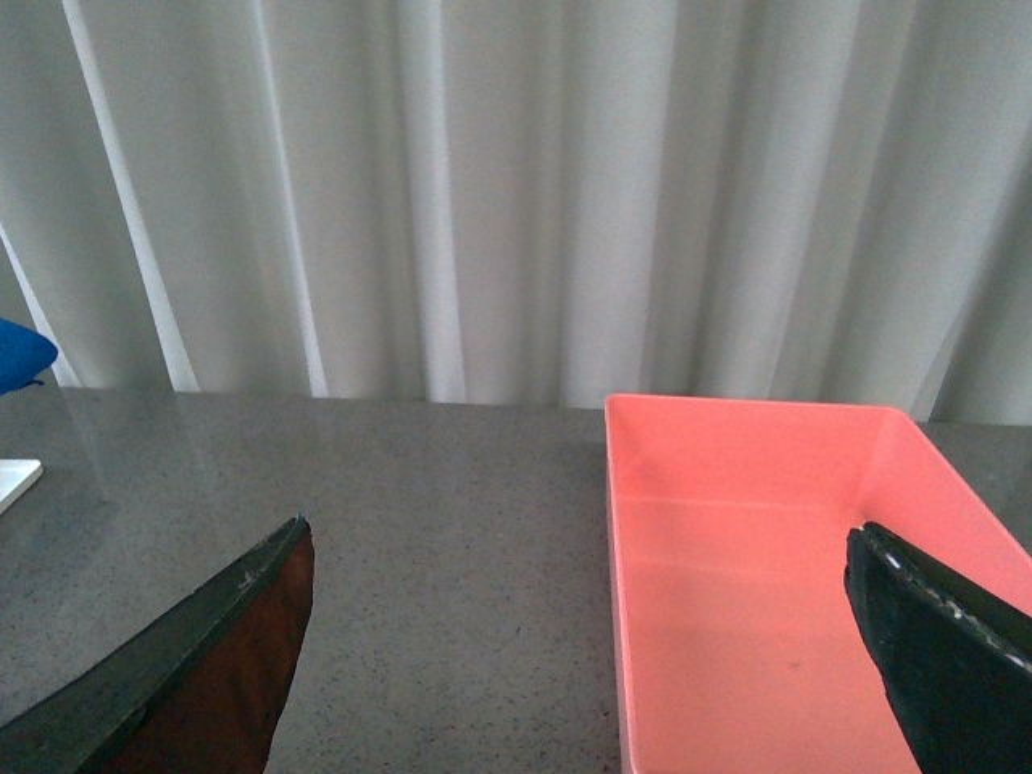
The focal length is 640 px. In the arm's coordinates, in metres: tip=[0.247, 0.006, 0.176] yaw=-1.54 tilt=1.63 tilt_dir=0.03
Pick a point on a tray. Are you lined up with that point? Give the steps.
Tray: at (747, 673)
Spot straight below the gripper: below the image
Gap right in the image ≈ 0.138 m
Gap up in the image ≈ 0.211 m
Image right, in the arm's axes = (cos(yaw), sin(yaw)) = (cos(-1.54), sin(-1.54)) = (0.031, -1.000)
Image up, in the arm's axes = (-sin(yaw), cos(yaw)) = (1.000, 0.031)
Move = gap right · image right + gap up · image up = 0.138 · (0.031, -1.000) + 0.211 · (1.000, 0.031) = (0.215, -0.131) m
Goal = tip + move = (0.247, 0.006) + (0.215, -0.131) = (0.462, -0.125) m
Length of the move = √(0.215² + (-0.131)²) = 0.252 m
Lined up (within 0.02 m)? 0.252 ≥ 0.02, so no
